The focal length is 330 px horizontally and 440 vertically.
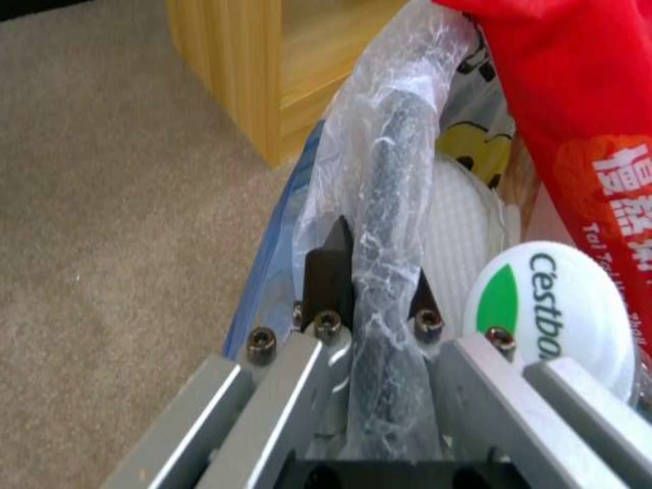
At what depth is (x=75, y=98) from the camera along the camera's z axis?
62.1cm

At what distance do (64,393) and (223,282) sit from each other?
0.203 metres

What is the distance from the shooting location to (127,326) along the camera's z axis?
421mm

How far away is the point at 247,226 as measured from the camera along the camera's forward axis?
523 mm

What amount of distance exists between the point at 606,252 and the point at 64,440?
0.477m

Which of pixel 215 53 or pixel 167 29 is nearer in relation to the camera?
pixel 215 53

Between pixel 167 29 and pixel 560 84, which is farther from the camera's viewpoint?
pixel 167 29

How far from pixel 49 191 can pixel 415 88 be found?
620 mm

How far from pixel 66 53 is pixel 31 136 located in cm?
21.0

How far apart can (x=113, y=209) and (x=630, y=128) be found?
0.586 meters

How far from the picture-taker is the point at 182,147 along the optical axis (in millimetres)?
591

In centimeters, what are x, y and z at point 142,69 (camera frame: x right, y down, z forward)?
(-38.7, -27.4, 69.0)

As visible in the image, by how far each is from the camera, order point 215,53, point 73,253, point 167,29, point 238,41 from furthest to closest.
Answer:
point 167,29 → point 215,53 → point 238,41 → point 73,253

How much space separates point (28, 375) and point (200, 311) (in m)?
0.194

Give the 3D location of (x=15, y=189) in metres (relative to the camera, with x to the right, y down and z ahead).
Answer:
(-0.479, -0.063, 0.503)

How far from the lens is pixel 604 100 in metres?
0.090

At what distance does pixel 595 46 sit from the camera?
0.084 meters

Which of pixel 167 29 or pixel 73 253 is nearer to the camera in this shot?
pixel 73 253

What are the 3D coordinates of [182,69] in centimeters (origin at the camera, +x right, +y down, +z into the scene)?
(-31.0, -28.1, 70.7)

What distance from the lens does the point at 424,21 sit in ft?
0.308

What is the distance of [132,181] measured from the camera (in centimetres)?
53.9

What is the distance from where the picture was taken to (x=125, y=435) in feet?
1.189

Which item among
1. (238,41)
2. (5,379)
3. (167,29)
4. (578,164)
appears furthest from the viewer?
(167,29)
